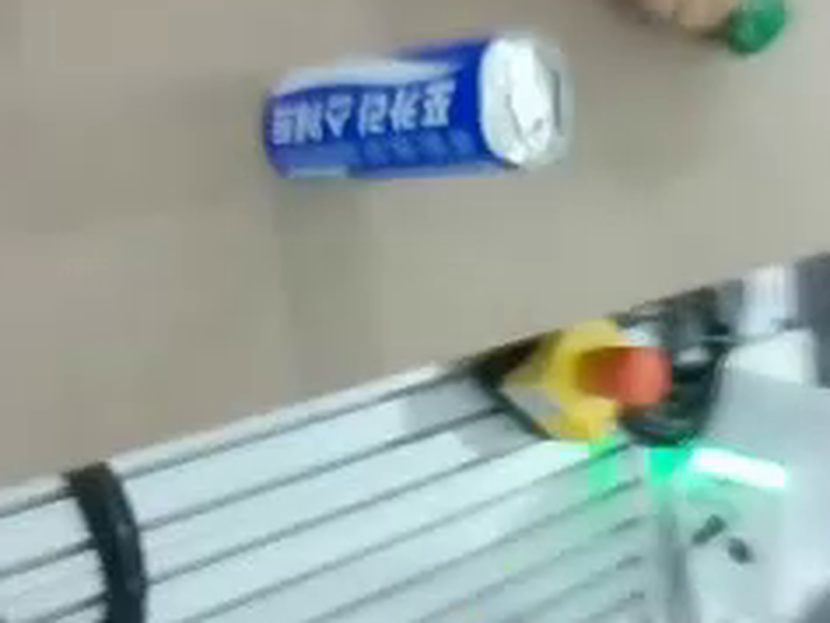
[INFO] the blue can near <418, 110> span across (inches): 1.9
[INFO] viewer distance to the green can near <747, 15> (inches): 27.7
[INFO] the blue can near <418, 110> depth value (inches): 18.4
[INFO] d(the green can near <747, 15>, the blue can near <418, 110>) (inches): 13.3
